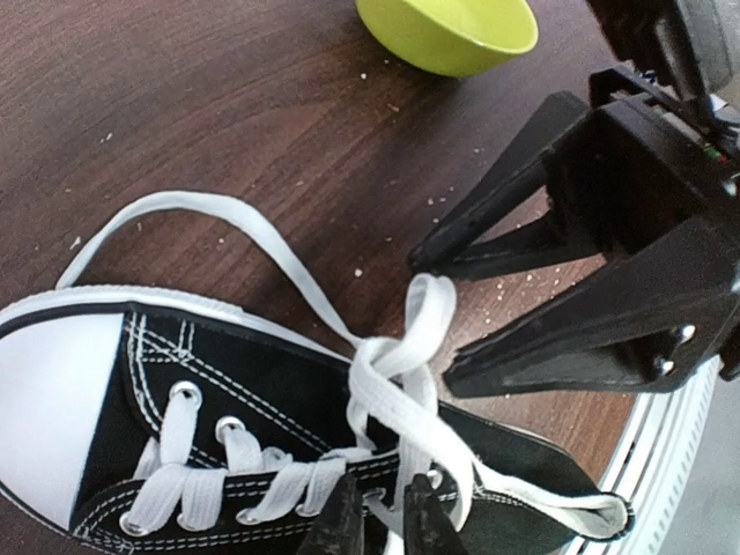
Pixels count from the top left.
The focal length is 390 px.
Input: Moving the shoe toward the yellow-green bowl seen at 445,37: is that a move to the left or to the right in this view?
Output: right
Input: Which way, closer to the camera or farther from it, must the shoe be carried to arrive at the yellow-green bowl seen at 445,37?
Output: farther
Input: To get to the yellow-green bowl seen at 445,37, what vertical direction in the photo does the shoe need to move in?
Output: up
